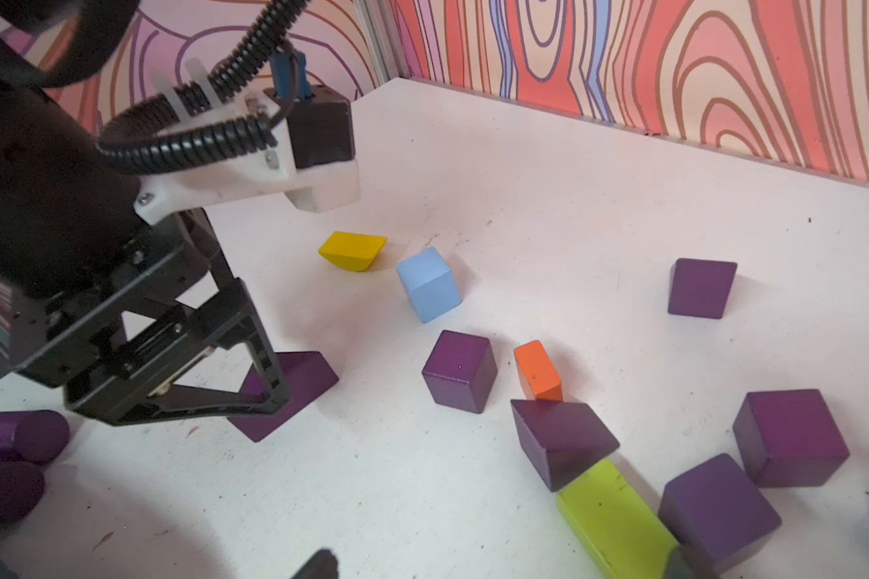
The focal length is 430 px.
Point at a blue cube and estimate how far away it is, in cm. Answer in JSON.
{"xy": [423, 273], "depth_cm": 28.4}
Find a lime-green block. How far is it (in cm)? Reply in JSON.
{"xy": [629, 541], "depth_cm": 17.7}
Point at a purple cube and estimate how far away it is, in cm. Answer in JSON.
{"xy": [719, 516], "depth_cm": 16.4}
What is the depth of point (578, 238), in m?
0.326
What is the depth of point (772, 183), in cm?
32.8
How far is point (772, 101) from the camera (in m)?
0.351
